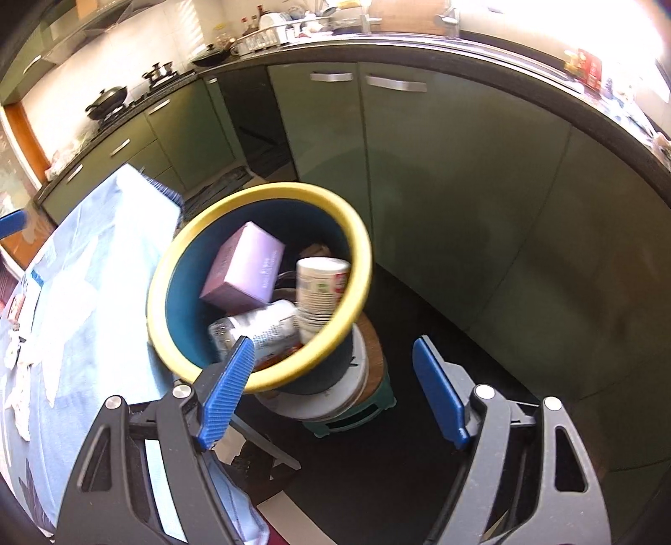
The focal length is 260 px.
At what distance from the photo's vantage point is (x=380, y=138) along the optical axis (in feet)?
1.633

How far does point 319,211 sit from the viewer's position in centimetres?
27.1

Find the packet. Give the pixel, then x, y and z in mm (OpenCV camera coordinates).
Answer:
(256, 327), at (-75, 52, 242)

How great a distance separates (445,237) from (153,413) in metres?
0.589

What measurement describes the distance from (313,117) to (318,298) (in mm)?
611

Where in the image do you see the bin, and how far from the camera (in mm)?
[360, 268], 203 mm

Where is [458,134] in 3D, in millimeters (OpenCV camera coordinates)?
(207, -231, 342)

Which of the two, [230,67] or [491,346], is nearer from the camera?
[491,346]

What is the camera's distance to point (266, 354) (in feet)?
0.796

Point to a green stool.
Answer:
(377, 402)

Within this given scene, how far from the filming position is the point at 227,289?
242 mm

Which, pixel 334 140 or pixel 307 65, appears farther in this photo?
pixel 334 140

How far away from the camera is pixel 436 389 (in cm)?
8.4

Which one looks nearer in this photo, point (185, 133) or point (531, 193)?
point (531, 193)

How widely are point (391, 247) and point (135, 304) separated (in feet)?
2.273

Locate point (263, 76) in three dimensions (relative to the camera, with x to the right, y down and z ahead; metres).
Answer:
(-0.227, -0.654, 0.639)

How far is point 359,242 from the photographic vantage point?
21.7 centimetres

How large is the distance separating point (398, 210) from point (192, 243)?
497 millimetres

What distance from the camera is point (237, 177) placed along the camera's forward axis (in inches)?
61.26

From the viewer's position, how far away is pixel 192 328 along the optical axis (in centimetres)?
26.1

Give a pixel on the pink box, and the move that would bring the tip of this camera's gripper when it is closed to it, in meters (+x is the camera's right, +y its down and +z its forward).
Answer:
(245, 266), offset (-0.089, -0.045, 0.122)
